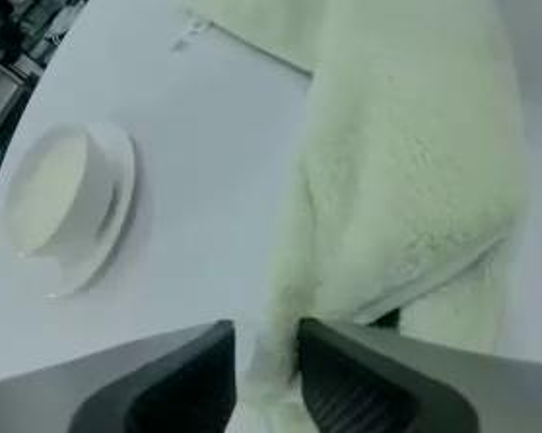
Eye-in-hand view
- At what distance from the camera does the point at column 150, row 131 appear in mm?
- Depth: 220 mm.
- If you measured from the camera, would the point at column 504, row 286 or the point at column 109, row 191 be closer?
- The point at column 504, row 286 is closer to the camera.
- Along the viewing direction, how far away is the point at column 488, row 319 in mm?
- Its depth is about 110 mm.
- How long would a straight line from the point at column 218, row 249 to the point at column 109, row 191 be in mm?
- Roughly 92 mm.
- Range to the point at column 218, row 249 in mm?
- Estimated at 167 mm.
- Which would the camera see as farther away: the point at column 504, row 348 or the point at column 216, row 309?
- The point at column 216, row 309 sits farther back.
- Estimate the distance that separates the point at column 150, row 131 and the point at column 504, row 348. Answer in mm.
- I get 263 mm.
